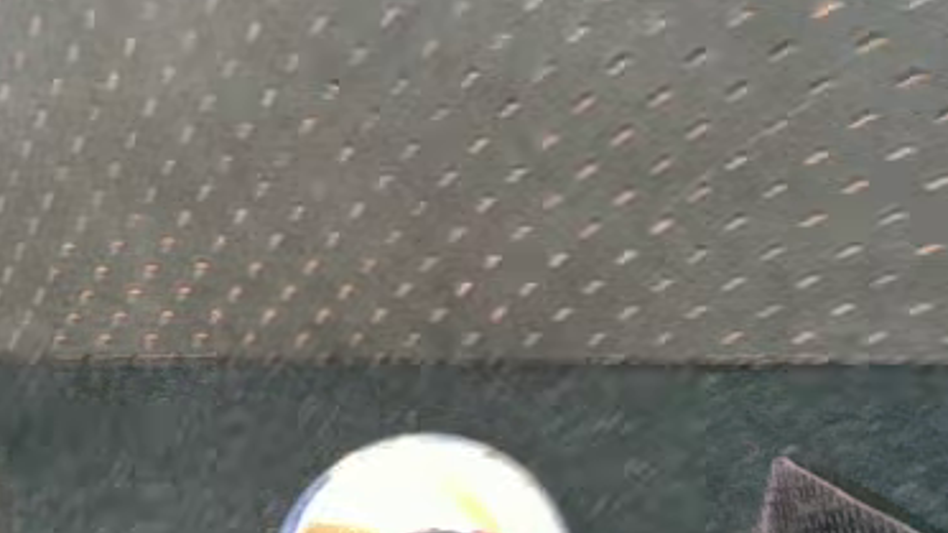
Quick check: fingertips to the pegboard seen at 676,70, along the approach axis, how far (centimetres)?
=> About 19.3 cm, forward only.
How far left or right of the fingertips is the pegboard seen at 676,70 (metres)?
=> About 0.095 m to the right, I think.
